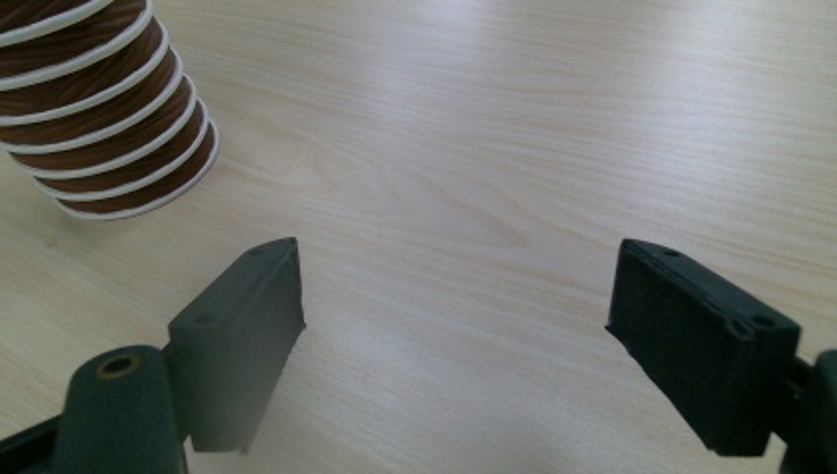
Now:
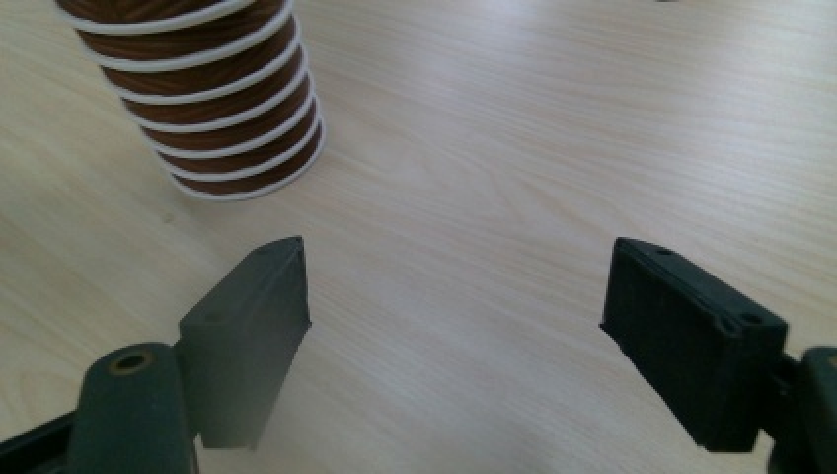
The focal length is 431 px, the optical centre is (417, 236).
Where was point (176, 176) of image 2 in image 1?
[56, 198]
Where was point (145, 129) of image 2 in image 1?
[10, 153]
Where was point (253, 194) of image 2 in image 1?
[141, 210]
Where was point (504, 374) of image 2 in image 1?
[386, 361]
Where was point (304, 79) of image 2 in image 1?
[182, 86]
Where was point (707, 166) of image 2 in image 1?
[588, 143]
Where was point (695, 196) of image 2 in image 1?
[576, 171]
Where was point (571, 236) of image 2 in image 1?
[457, 220]
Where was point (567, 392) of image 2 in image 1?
[446, 371]
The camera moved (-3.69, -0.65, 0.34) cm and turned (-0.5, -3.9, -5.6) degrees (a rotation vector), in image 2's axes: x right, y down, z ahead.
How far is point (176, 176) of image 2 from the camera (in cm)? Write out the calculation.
Match in image 1: (56, 198)
Lens distortion: small
Without the rotation = (56, 198) rotated by (0.5, 3.9, 5.6) degrees = (108, 164)
Parallax in x = 108 - 176 = -68 px
Pixels from centre = 108 - 417 = -309 px
Depth = (focal length * move right - pixels from centre * move ahead) / parallax = (431 * (-3.69) - (-309) * 0.34) / (-68) = (-1590.39 - (-105.06)) / (-68) = -1485.33 / (-68) = 21.8 cm
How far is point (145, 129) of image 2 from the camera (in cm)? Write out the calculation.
Match in image 1: (10, 153)
Lens distortion: small
Without the rotation = (10, 153) rotated by (0.5, 3.9, 5.6) degrees = (71, 118)
Parallax in x = 71 - 145 = -74 px
Pixels from centre = 71 - 417 = -346 px
Depth = (focal length * move right - pixels from centre * move ahead) / parallax = (431 * (-3.69) - (-346) * 0.34) / (-74) = (-1590.39 - (-117.64)) / (-74) = -1472.75 / (-74) = 19.9 cm
